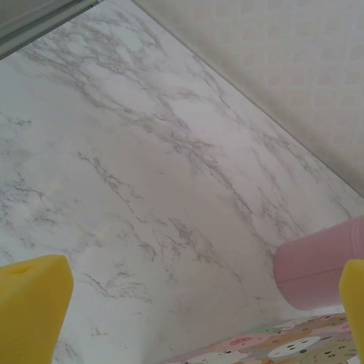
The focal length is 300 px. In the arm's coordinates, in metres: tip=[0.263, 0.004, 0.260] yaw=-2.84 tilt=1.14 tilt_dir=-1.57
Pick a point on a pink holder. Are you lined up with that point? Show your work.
Pink holder: at (314, 265)
Where the gripper would land if lowered straight down: (65, 325)
Offset right in the picture ≈ 0.277 m
Offset up in the picture ≈ 0.082 m
Picture right, in the arm's axes = (cos(yaw), sin(yaw)) = (cos(-2.84), sin(-2.84)) = (-0.955, -0.297)
Picture up, in the arm's axes = (-sin(yaw), cos(yaw)) = (0.297, -0.955)
Move = offset right × picture right + offset up × picture up = 0.277 × (-0.955, -0.297) + 0.082 × (0.297, -0.955) = (-0.240, -0.161) m
New position = tip + move = (0.263, 0.004) + (-0.240, -0.161) = (0.023, -0.157) m
Distance to move = √((-0.240)² + (-0.161)²) = 0.289 m
Lined up (within 0.02 m)? 0.289 ≥ 0.02, so no
